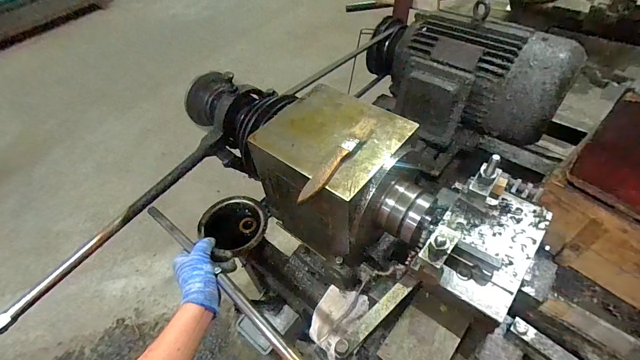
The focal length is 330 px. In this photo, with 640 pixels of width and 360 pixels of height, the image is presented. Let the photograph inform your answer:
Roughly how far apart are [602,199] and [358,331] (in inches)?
15.80

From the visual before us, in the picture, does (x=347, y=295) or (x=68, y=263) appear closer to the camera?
(x=68, y=263)

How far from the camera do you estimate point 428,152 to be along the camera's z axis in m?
0.667

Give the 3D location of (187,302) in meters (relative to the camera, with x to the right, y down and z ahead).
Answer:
(-0.177, 0.163, 0.437)

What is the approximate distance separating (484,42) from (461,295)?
436 mm

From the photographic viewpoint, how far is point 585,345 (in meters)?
0.425

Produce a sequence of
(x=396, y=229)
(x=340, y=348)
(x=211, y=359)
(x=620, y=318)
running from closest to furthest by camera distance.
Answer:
(x=340, y=348)
(x=396, y=229)
(x=620, y=318)
(x=211, y=359)

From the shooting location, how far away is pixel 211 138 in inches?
22.03

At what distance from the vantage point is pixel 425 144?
0.664m

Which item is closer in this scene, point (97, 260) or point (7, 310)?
point (7, 310)

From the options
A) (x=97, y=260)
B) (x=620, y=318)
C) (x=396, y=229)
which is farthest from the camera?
(x=97, y=260)

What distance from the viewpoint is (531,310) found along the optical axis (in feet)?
1.510

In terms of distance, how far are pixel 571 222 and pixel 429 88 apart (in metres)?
0.321

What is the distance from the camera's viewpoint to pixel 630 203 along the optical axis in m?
0.447

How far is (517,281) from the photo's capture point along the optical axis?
384 mm

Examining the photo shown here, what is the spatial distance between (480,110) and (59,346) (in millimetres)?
1728

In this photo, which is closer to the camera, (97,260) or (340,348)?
(340,348)

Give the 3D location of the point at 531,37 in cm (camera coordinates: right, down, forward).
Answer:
(35.4, -23.9, 54.9)

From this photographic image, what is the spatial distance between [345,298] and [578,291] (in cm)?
40.5

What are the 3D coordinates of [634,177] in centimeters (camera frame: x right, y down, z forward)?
(40.8, -0.3, 42.6)

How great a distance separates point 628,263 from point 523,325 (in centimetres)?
24.8

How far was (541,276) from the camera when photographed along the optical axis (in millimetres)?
443

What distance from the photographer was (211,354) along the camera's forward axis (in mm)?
1218
